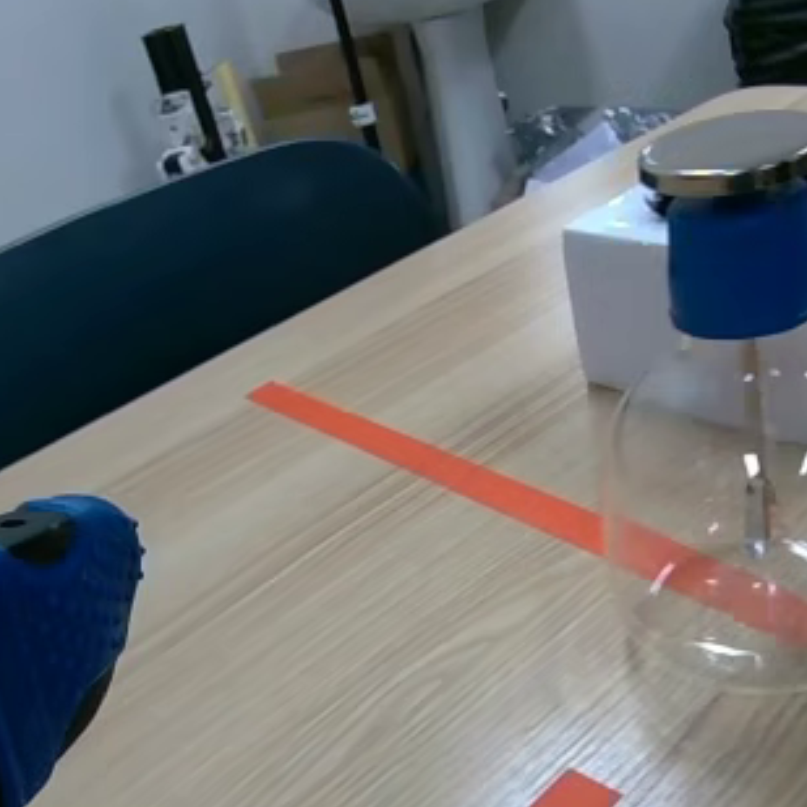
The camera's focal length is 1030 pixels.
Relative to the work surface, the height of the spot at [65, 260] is 2.4 inches.
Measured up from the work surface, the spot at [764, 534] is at 2.3 inches.
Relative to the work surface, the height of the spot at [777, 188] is 5.7 inches.
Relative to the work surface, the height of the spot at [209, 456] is 0.0 inches.
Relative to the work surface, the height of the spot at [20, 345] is 1.3 inches.
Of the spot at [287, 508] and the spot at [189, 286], the spot at [189, 286] is higher.
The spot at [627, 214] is 3.1 inches above the work surface.
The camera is 9.1 inches above the work surface.
